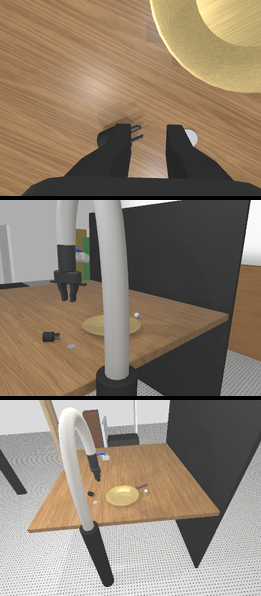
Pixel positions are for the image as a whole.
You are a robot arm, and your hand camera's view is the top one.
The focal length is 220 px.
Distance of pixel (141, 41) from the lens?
223 millimeters
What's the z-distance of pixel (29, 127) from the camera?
263 millimeters
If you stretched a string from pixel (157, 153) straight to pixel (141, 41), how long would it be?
131 millimeters
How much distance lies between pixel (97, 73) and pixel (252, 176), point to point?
222 millimeters
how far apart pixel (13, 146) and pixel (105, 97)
131 millimeters
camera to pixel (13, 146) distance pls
273 millimeters
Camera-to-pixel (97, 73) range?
237 millimeters
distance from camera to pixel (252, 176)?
258 millimeters
